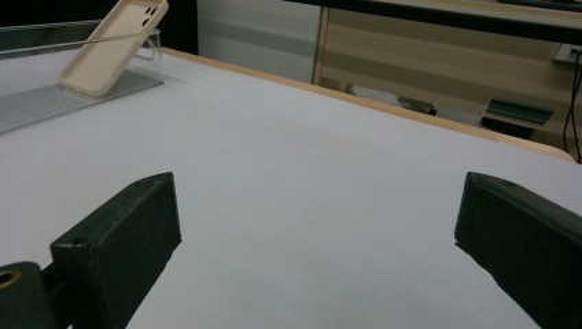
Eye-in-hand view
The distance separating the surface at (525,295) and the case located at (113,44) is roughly 43.9 cm.
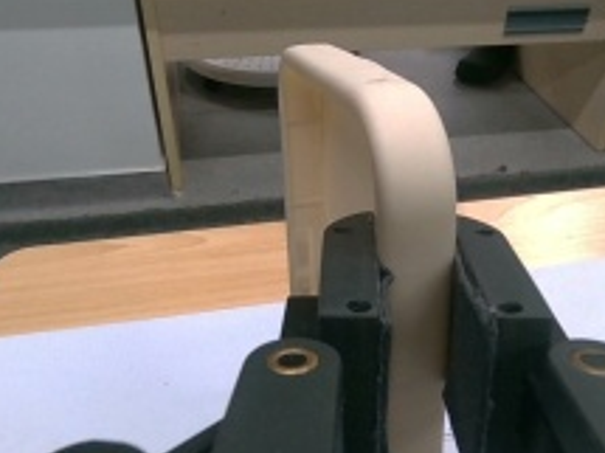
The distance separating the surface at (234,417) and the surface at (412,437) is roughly 4.9 cm.
